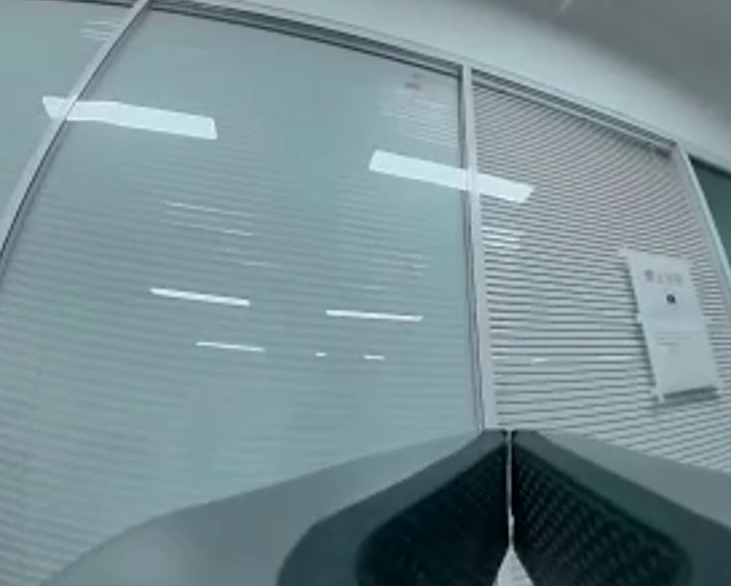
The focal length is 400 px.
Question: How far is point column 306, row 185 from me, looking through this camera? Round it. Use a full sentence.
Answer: From the viewpoint of this photo, point column 306, row 185 is 40 in away.

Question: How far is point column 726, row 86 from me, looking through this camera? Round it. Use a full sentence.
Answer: From the viewpoint of this photo, point column 726, row 86 is 71 in away.

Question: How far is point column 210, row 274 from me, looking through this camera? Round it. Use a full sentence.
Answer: From the viewpoint of this photo, point column 210, row 274 is 35 in away.

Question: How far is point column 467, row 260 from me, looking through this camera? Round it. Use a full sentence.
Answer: From the viewpoint of this photo, point column 467, row 260 is 39 in away.

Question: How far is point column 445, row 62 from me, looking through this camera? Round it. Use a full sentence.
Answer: From the viewpoint of this photo, point column 445, row 62 is 49 in away.

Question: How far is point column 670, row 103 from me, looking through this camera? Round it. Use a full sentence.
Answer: From the viewpoint of this photo, point column 670, row 103 is 60 in away.

